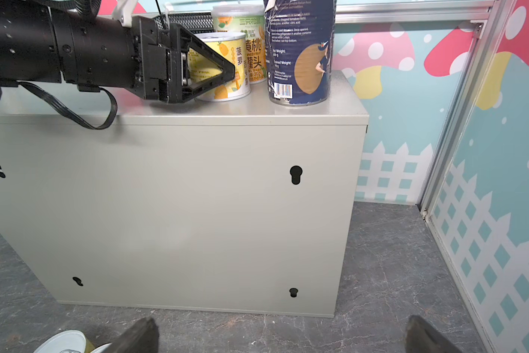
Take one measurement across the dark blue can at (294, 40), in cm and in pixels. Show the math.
Real size ≈ 7.1 cm
Edges: (265, 40), (333, 40)
Size in the image = 333 - 265 = 68 px
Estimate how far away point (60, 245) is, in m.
0.395
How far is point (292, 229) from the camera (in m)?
0.344
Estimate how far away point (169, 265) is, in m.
0.403
